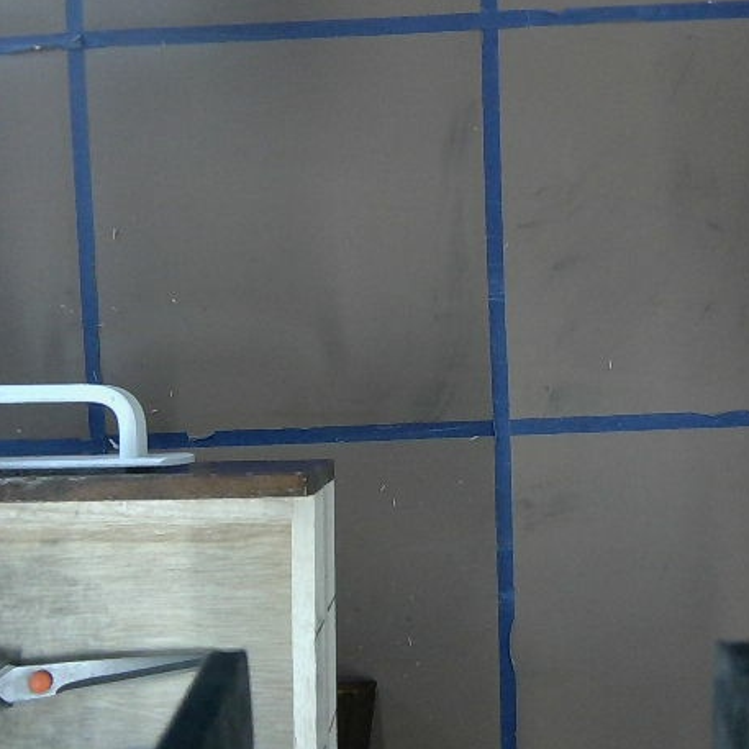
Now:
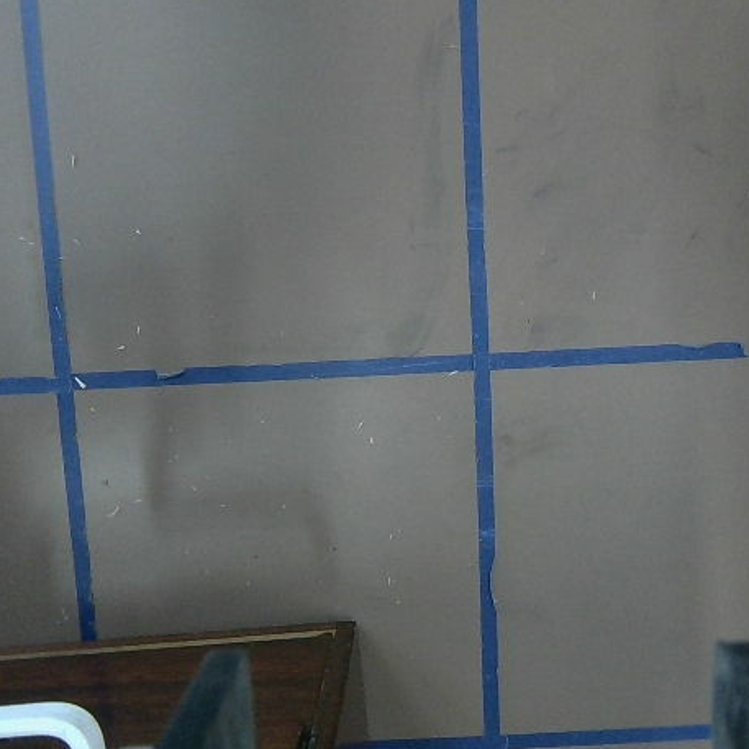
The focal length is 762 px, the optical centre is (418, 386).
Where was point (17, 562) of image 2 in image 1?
hidden
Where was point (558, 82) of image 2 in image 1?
[576, 163]
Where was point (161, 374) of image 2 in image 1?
[192, 436]
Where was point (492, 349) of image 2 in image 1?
[512, 415]
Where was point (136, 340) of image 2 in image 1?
[169, 403]
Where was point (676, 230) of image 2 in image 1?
[690, 302]
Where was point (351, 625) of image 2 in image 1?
[372, 685]
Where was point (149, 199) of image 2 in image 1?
[186, 270]
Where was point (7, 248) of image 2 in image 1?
[49, 315]
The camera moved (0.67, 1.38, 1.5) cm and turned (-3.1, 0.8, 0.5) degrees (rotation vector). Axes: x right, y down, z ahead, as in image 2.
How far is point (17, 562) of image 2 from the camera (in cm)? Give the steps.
Match in image 1: hidden, so can't triangulate
Estimated depth ≈ 45.7 cm
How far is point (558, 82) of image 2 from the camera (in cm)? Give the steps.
Match in image 1: (576, 163)
Lens distortion: small
With the camera's turn undone = (576, 163) rotated by (3.1, -0.8, -0.5) degrees = (565, 117)
Disparity in y = 117 - 82 = 35 px
Pixels from centre = 117 - 386 = -269 px
Depth = (focal length · move down - pixels from centre · move ahead) / disparity = (762 · 1.38 - (-269) · 1.5) / 35 = (1051.56 - (-403.5)) / 35 = 1455.06 / 35 = 41.6 cm
